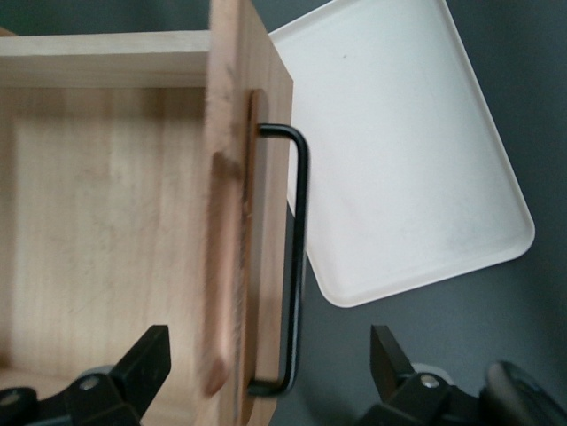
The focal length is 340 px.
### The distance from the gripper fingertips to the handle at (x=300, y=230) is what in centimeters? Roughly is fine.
6

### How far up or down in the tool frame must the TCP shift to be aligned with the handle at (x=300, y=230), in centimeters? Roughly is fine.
4 up

